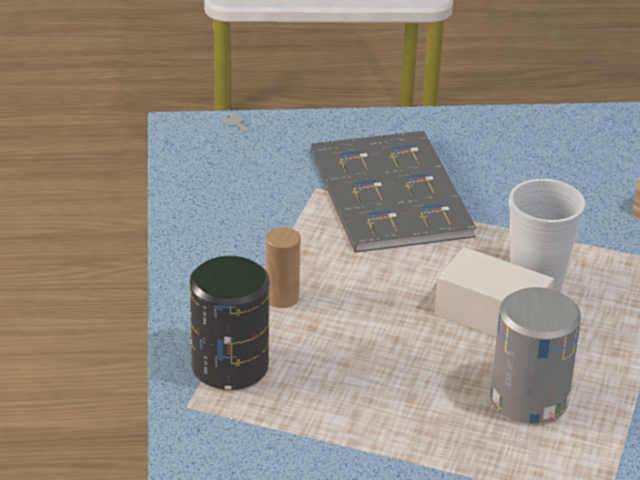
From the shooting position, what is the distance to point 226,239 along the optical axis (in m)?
1.834

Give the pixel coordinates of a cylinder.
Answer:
(283, 266)

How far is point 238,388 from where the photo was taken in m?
1.634

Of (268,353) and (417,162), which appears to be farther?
(417,162)

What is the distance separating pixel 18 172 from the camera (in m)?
3.415

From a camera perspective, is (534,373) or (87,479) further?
(87,479)

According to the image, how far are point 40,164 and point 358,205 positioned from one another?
5.527ft

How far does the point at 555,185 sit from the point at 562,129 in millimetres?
292

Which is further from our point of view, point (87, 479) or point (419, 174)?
point (87, 479)

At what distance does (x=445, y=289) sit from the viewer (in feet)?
5.624

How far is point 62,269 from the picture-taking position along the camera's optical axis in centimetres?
316.6

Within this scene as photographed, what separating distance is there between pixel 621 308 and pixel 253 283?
1.316 ft

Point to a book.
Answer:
(391, 191)

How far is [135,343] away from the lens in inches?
118.16

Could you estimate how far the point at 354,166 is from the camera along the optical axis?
1929 mm

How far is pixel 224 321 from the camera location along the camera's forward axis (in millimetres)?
1585

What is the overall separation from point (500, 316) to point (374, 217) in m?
0.313

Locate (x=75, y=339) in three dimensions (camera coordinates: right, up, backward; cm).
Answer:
(-42.4, -17.2, -300.6)

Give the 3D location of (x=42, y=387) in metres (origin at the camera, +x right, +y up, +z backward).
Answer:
(-0.464, -0.247, -2.903)
